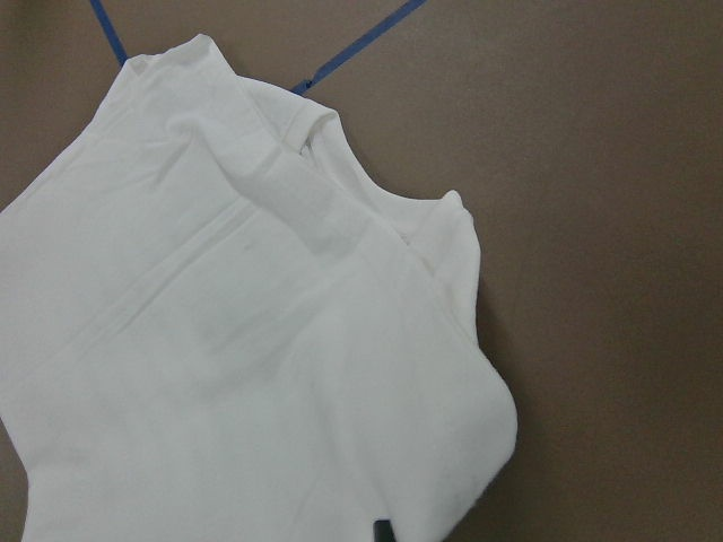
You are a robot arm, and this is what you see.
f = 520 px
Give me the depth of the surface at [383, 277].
336mm
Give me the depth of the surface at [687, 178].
302mm
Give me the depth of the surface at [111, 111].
462mm
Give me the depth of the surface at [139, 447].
368mm
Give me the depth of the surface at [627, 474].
276mm
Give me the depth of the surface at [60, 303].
423mm
